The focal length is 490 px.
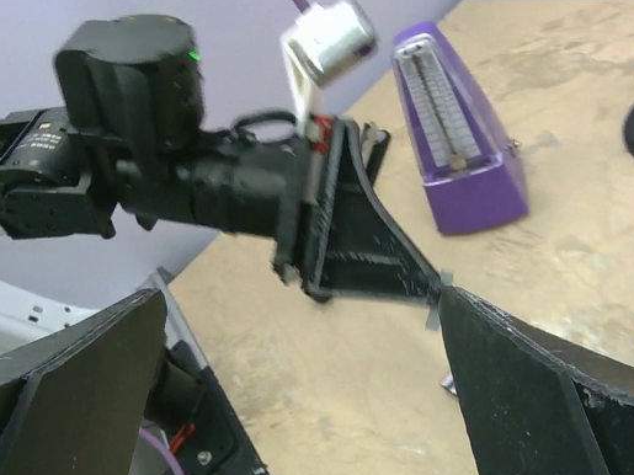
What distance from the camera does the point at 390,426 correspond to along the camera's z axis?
42.6 cm

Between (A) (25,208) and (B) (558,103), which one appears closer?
(A) (25,208)

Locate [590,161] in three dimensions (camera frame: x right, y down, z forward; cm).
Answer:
(27.4, -7.6, 48.9)

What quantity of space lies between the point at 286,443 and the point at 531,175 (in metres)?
0.38

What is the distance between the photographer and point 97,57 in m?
0.23

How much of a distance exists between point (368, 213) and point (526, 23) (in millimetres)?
578

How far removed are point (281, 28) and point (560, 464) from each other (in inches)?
29.73

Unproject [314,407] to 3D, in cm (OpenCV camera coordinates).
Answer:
(-0.3, 16.9, 47.9)

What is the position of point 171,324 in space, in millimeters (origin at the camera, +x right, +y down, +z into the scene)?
(-209, 125, 691)

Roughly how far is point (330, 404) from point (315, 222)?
26.7 centimetres

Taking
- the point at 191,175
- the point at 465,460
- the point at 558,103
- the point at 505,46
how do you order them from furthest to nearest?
the point at 505,46
the point at 558,103
the point at 465,460
the point at 191,175

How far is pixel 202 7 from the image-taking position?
67.3 centimetres

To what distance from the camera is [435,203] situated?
0.50 m

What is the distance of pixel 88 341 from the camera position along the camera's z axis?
0.323 ft

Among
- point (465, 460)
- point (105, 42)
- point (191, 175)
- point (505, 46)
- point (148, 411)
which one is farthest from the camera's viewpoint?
point (505, 46)

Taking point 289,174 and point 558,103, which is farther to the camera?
point 558,103

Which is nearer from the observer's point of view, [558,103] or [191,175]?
[191,175]

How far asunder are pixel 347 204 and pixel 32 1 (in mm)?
544

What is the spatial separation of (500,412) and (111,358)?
0.287 feet

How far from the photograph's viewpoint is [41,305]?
44.3 centimetres

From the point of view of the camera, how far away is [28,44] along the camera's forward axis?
58.9 cm

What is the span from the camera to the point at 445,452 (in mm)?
389

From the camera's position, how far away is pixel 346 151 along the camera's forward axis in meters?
0.27
